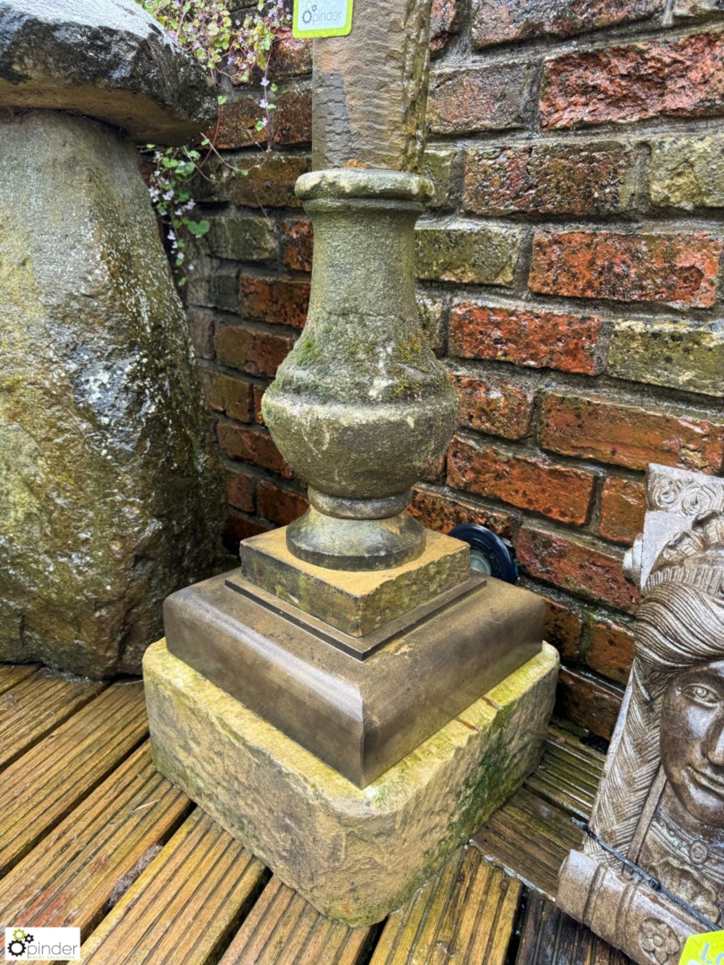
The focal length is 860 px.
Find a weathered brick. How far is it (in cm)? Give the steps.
Position in the image: (548, 180)
Opposite edges: (465, 181), (631, 178)
Span in pixels = sqrt((631 - 465)^2 + (181 - 178)^2) = 166 px
Actual span ≈ 20.8 cm
Distance = focal length * actual span / span in pixels = 860 * 20.8 / 166 = 107.8 cm
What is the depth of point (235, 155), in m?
1.460
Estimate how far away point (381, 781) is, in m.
0.885
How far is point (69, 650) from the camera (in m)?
1.232
